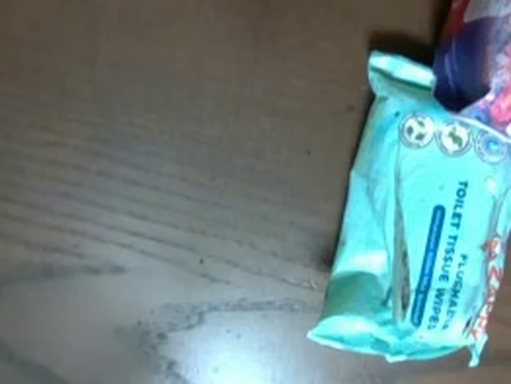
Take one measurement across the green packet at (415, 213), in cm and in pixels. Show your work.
Actual span ≈ 6.6 cm
Endpoints: (348, 199), (508, 234)
Span in pixels = √((508 − 348)² + (234 − 199)²) = 164 px
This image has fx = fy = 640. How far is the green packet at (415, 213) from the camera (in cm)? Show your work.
Distance = focal length × actual span ÷ span in pixels = 640 × 6.6 ÷ 164 = 25.8 cm
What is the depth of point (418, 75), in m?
0.251
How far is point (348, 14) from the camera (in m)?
0.261
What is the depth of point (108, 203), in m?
0.276
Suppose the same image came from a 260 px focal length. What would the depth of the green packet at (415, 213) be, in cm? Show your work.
Distance = focal length × actual span ÷ span in pixels = 260 × 6.6 ÷ 164 = 10.5 cm
